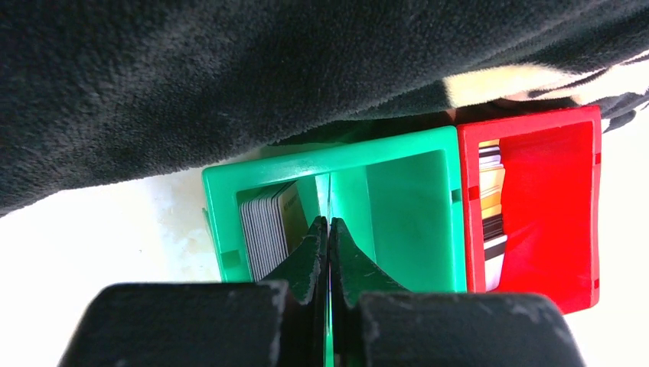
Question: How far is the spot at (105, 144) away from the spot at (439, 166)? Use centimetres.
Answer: ~13.7 cm

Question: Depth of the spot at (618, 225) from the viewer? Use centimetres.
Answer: ~37.5 cm

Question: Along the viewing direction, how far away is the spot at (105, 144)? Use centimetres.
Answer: ~9.2 cm

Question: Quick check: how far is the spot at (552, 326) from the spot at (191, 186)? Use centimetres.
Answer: ~18.7 cm

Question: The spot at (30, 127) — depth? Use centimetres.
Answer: ~6.6 cm

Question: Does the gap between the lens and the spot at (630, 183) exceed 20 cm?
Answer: yep

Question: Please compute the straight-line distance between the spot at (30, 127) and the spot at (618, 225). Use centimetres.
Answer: ~50.3 cm

